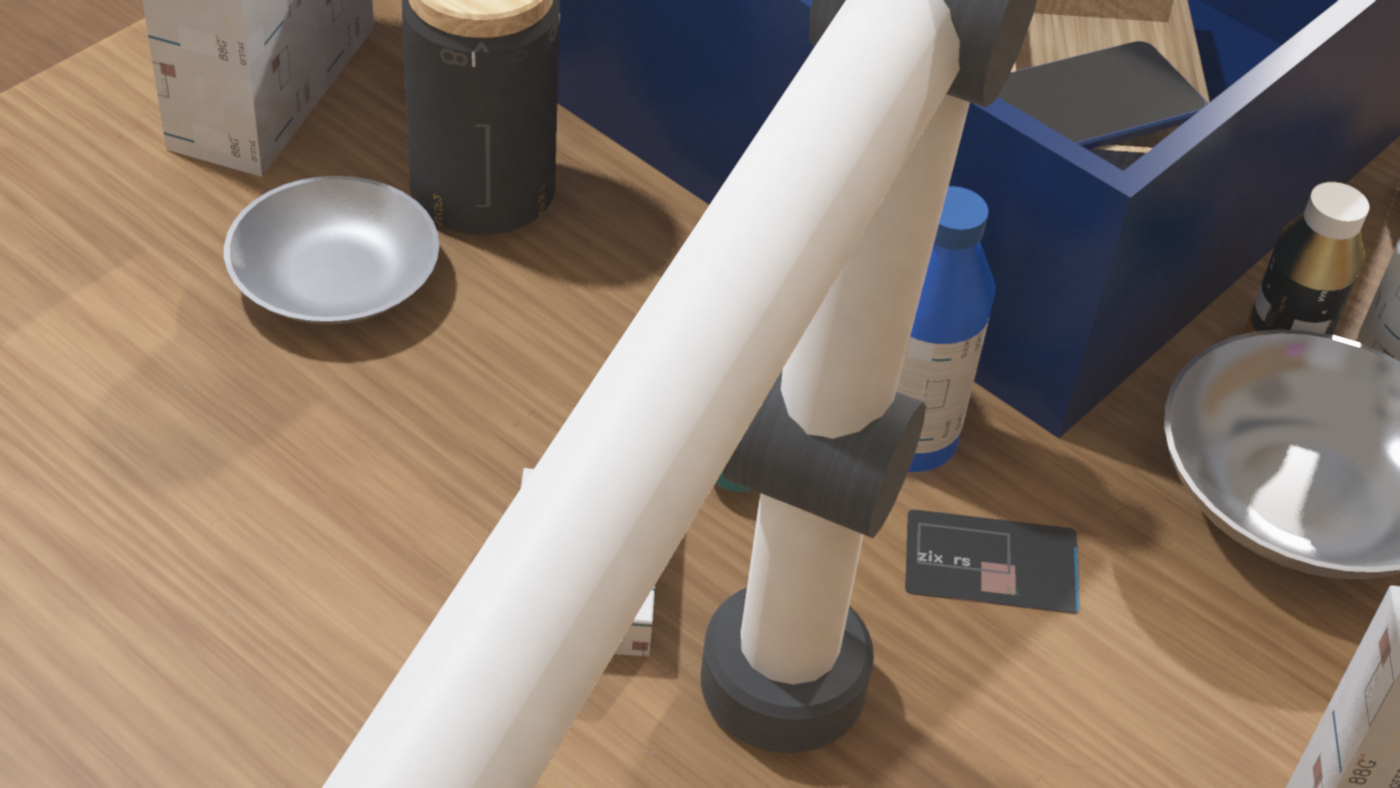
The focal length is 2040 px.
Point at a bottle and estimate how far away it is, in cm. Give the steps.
Location: (1313, 264)
Edges: (1290, 329), (1344, 185)
Size in pixels = √((1344 − 1290)² + (329 − 185)²) = 154 px
Real size ≈ 8.3 cm
Distance = focal length × real size ÷ size in pixels = 2040 × 8.3 ÷ 154 = 109.9 cm
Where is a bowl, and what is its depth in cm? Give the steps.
Location: (331, 249)
Edges: (224, 250), (437, 250)
Size in pixels = 437 − 224 = 213 px
Real size ≈ 11.4 cm
Distance = focal length × real size ÷ size in pixels = 2040 × 11.4 ÷ 213 = 109.2 cm
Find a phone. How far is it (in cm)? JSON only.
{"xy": [1105, 94], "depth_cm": 119.6}
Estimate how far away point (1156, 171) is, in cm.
96.9
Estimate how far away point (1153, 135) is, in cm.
123.0
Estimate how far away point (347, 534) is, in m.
1.002
